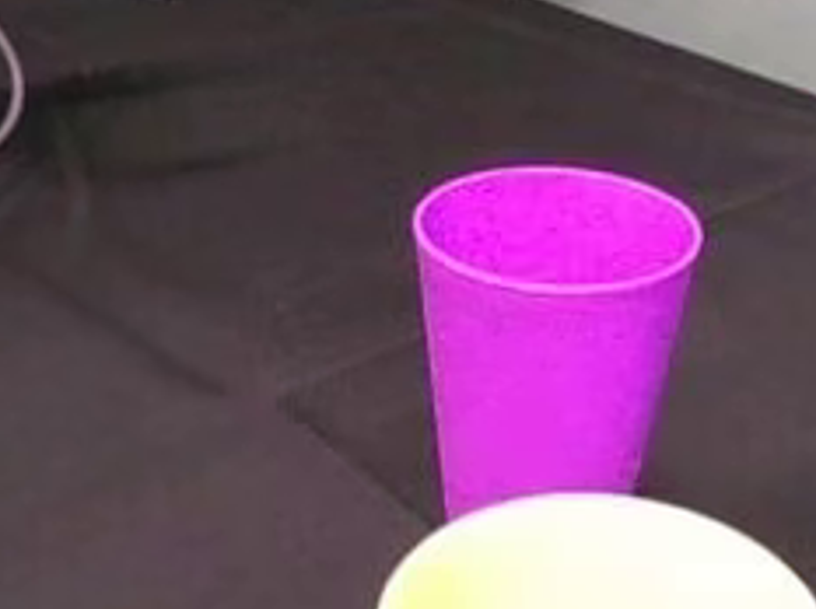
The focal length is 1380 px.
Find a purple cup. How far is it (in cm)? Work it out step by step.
Pixel: (527, 414)
Opposite edges: (429, 347), (677, 321)
Size in pixels = √((677 − 429)² + (347 − 321)²) = 249 px
Actual size ≈ 5.4 cm
Distance = focal length × actual size / size in pixels = 1380 × 5.4 / 249 = 29.9 cm
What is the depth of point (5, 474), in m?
0.357
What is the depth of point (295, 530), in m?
0.341
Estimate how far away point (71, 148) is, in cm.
54.0
